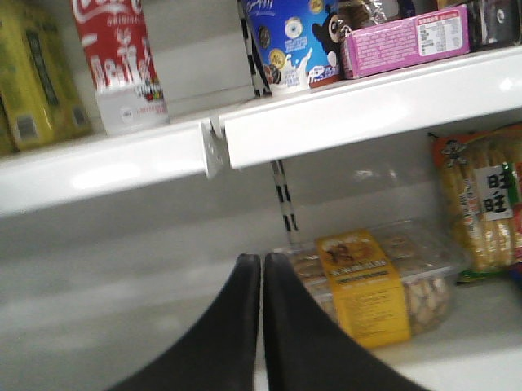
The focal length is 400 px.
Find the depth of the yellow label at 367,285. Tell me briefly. About 0.423 m.
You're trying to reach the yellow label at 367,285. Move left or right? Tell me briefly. My answer: right.
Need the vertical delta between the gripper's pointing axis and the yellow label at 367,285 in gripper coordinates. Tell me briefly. Moving 0.182 m down aligns it.
